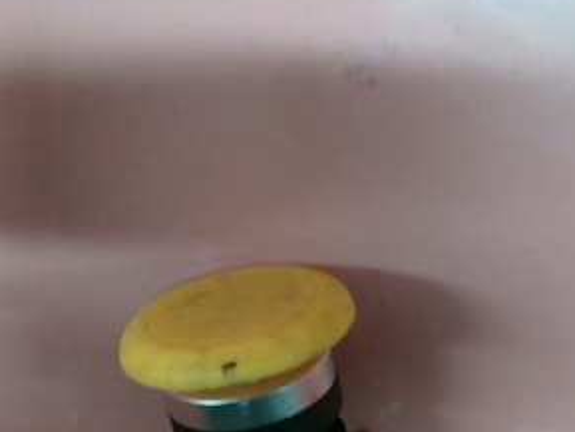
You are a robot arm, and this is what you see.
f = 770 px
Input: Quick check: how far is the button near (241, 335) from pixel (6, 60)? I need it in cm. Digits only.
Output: 6.8
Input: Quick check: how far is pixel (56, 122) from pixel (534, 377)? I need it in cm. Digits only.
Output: 10.3
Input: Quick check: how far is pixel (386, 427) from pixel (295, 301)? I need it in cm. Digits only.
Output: 3.8
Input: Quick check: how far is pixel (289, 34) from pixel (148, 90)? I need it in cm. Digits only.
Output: 2.8
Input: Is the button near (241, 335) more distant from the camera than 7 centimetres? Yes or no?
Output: yes
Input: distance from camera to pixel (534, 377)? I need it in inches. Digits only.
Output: 5.7
